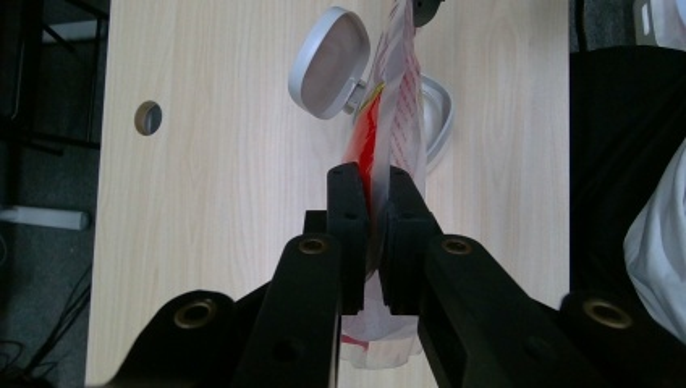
is pixel (160, 125) behind pixel (604, 202) depth-wise
Return JSON.
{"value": true}
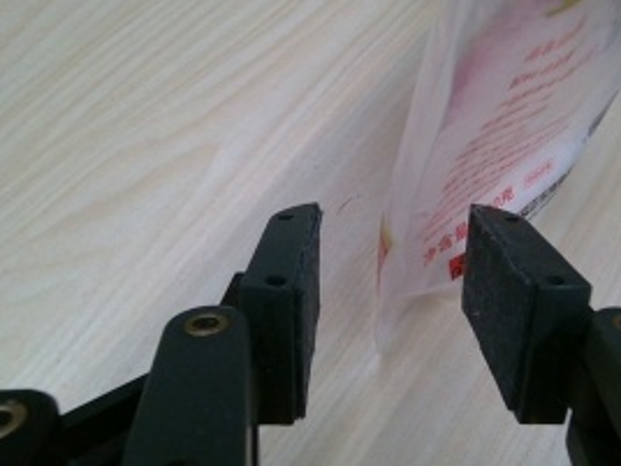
is pixel (290, 56) behind pixel (12, 219) depth-wise
Return JSON.
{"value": true}
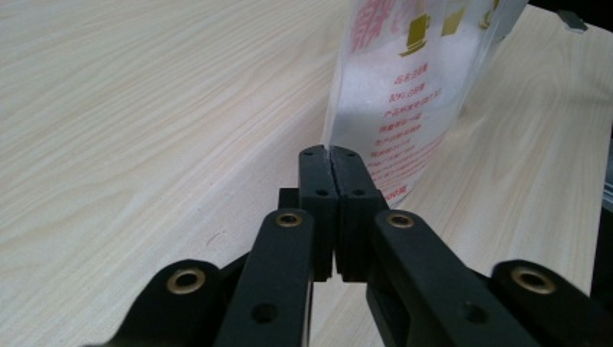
is pixel (564, 23) behind pixel (139, 178) depth-wise
Return JSON.
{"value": true}
